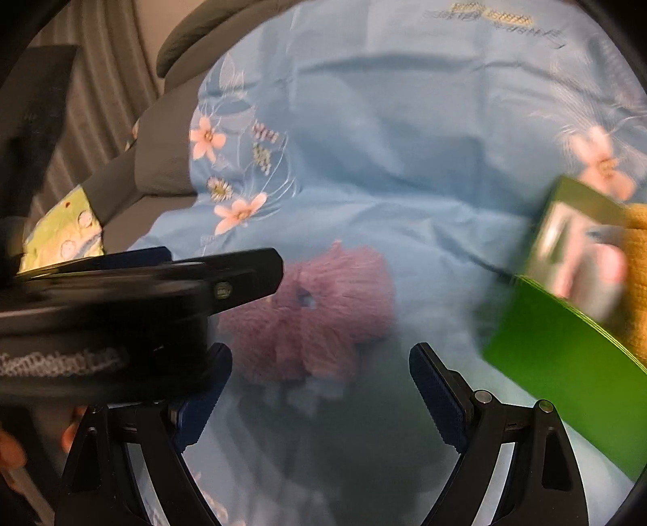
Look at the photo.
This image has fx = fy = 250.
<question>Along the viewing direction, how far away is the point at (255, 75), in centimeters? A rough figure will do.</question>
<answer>Approx. 30 centimeters</answer>
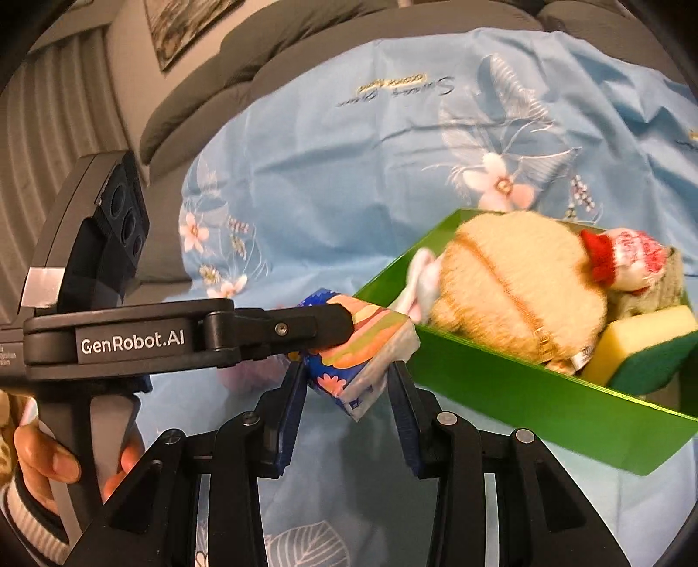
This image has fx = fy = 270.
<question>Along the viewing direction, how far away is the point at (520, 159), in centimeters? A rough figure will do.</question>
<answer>Approx. 23 centimeters</answer>
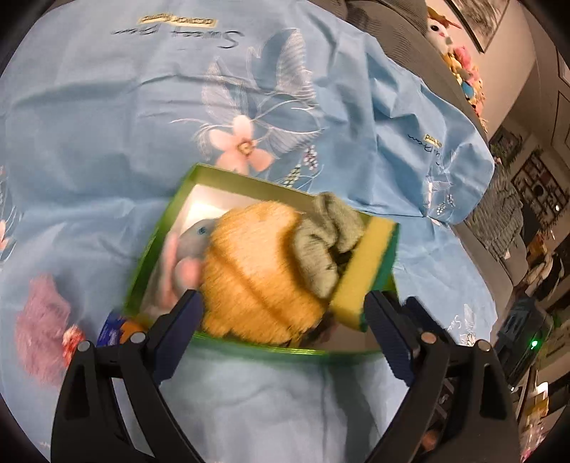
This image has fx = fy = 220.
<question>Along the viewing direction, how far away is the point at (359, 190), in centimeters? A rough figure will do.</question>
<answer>Approx. 42 centimeters</answer>
